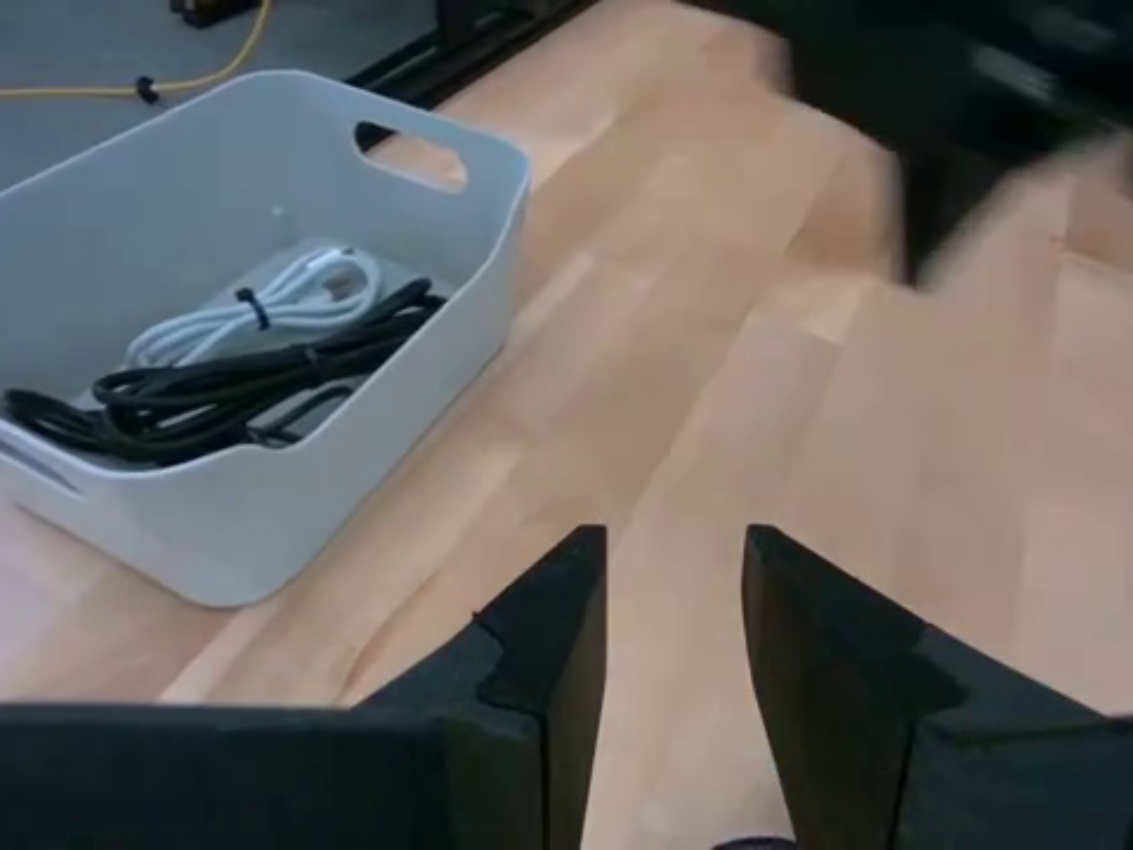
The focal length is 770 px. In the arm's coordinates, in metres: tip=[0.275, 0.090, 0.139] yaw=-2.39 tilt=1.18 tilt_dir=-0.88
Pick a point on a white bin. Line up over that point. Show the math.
White bin: at (5, 303)
Going straight down, the gripper lands: below the picture
Error right in the picture ~ -0.217 m
Error up in the picture ~ 0.169 m
Picture right, in the arm's axes = (cos(yaw), sin(yaw)) = (cos(-2.39), sin(-2.39)) = (-0.731, -0.683)
Picture up, in the arm's axes = (-sin(yaw), cos(yaw)) = (0.683, -0.731)
Move = error right * picture right + error up * picture up = -0.217 * (-0.731, -0.683) + 0.169 * (0.683, -0.731) = (0.274, 0.025) m
Goal = tip + move = (0.275, 0.090) + (0.274, 0.025) = (0.549, 0.115) m
Distance to move = sqrt(0.274**2 + 0.025**2) = 0.275 m
Already lined up (within 0.02 m)? 0.275 >= 0.02, so no
